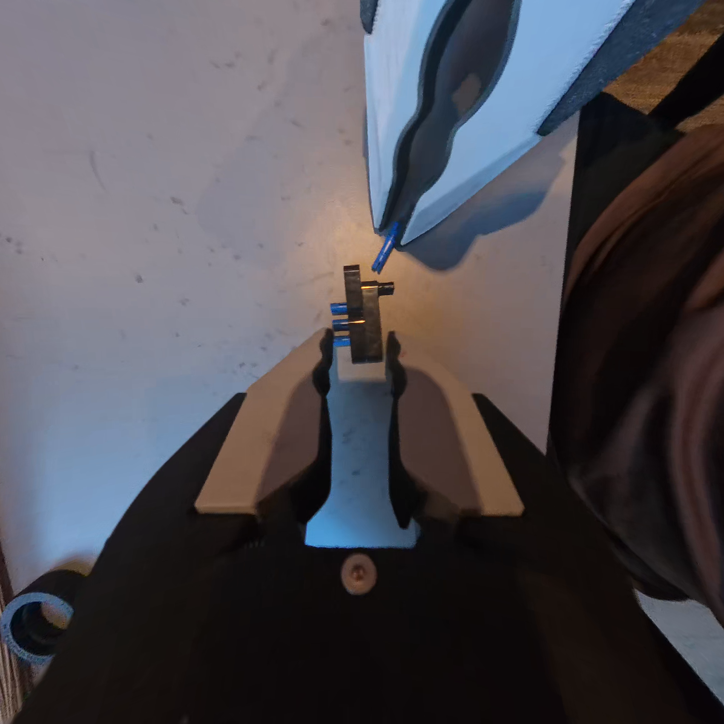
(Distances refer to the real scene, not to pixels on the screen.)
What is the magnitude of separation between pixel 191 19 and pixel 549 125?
16.7cm

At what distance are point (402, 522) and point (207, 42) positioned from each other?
251 mm

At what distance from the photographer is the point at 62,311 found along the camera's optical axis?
0.505ft

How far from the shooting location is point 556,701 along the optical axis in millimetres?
38

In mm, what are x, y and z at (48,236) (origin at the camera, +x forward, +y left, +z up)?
(150, 155, 62)

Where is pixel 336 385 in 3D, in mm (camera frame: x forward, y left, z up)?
(158, 13, -12)

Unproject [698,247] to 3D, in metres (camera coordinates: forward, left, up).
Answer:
(0.168, -0.187, 0.063)

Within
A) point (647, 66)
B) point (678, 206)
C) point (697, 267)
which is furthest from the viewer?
point (647, 66)

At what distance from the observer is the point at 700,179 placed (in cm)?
20.8

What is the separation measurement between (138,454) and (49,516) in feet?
0.20

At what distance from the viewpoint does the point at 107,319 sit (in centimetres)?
15.4

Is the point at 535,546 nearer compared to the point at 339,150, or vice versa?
the point at 535,546

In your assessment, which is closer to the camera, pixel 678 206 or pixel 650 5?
pixel 650 5

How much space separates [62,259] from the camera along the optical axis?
15.1 centimetres

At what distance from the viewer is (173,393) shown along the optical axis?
0.520 feet

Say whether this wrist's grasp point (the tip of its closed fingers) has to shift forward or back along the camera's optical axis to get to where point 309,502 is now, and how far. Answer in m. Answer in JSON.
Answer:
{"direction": "back", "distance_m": 0.080}

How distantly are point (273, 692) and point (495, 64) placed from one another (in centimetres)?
22.0

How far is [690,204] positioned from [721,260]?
0.07m

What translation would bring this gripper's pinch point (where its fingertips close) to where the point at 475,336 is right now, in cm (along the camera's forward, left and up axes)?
(0.3, -5.8, -0.2)

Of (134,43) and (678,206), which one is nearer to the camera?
(134,43)

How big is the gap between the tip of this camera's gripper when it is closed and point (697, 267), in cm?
18.5

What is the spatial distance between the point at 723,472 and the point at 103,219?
32.7 cm

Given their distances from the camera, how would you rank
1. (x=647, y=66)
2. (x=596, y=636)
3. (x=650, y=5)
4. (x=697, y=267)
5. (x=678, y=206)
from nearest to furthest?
(x=596, y=636) → (x=650, y=5) → (x=697, y=267) → (x=678, y=206) → (x=647, y=66)

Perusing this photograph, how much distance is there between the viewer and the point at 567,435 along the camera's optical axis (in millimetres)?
227

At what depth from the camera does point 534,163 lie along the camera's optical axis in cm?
14.6

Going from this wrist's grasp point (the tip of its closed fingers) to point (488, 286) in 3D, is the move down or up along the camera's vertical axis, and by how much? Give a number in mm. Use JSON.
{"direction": "up", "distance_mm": 23}

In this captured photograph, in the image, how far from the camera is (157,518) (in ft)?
0.20
